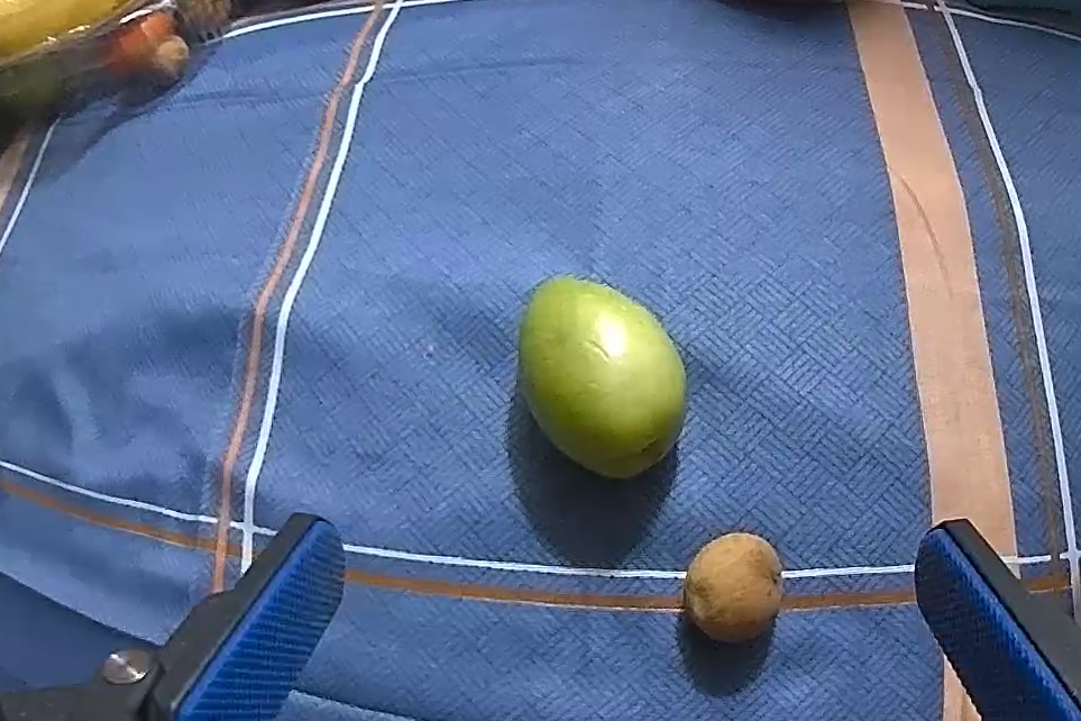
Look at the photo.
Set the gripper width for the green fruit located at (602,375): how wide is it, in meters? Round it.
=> 0.04
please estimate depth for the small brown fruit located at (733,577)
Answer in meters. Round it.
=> 0.15
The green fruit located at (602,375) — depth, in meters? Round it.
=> 0.16
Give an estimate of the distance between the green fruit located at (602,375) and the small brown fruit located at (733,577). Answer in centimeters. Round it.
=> 6
